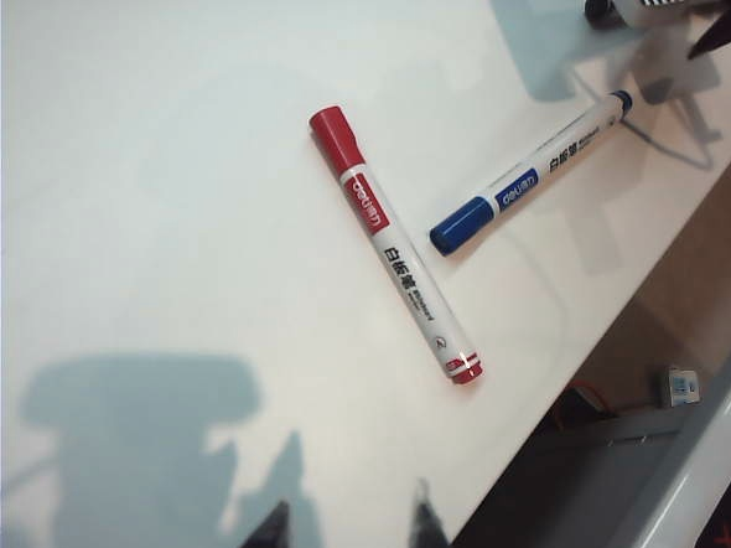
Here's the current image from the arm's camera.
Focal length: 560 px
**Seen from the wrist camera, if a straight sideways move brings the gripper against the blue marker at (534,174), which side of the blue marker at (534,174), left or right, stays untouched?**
right

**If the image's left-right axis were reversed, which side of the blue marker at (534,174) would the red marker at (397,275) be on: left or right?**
right

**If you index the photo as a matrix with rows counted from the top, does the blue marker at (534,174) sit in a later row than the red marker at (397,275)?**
no

